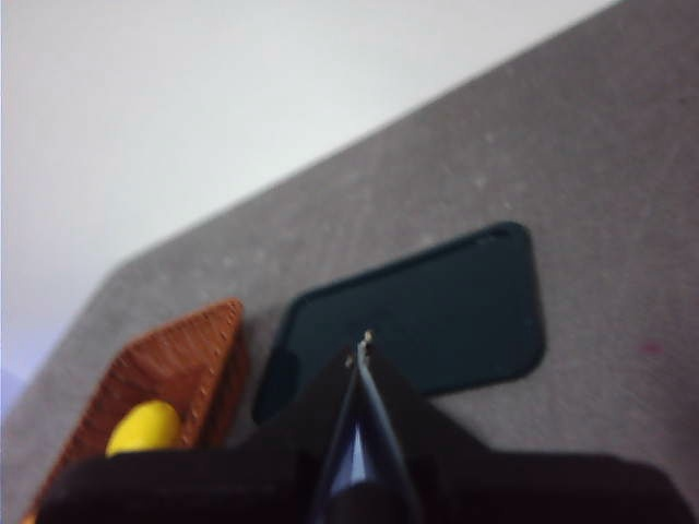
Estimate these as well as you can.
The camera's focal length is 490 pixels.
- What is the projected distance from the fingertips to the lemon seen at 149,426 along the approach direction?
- roughly 24.7 cm
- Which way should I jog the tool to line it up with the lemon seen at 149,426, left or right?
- left
